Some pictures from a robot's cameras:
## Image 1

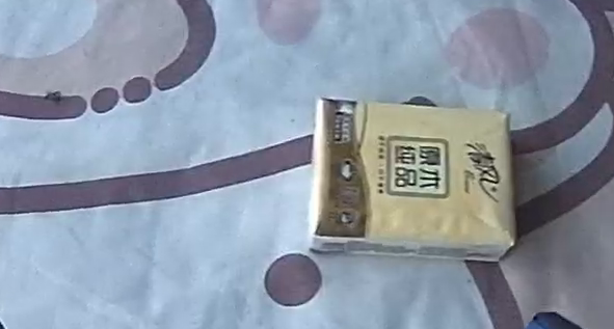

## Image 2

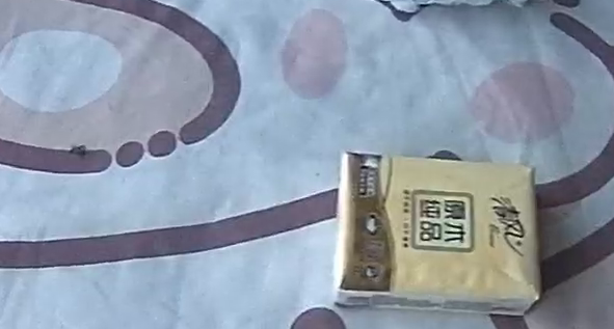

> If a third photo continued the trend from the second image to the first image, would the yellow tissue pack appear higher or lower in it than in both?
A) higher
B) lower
A)
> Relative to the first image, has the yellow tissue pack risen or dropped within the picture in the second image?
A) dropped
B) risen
A)
